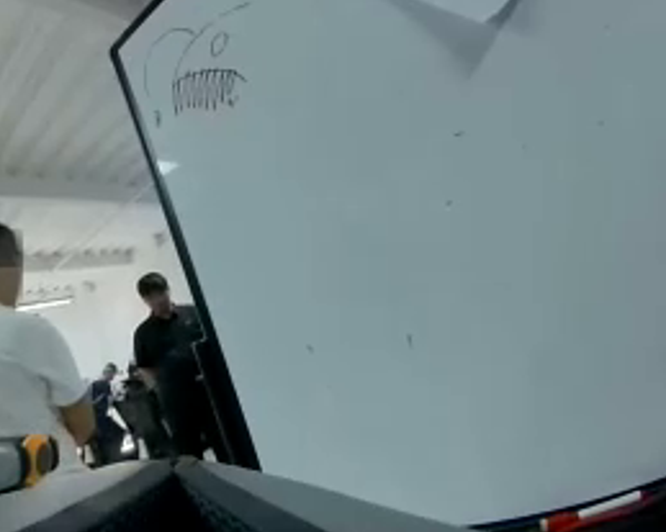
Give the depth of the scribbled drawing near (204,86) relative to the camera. Approx. 536 millimetres
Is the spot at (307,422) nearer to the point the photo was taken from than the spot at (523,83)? No
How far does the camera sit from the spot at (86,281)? Approx. 4413 millimetres
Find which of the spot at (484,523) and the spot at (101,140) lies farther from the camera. The spot at (101,140)
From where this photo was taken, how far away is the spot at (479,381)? Approx. 434 millimetres
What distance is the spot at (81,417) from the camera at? Approx. 811 millimetres
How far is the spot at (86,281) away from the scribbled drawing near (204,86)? Approx. 4952 millimetres
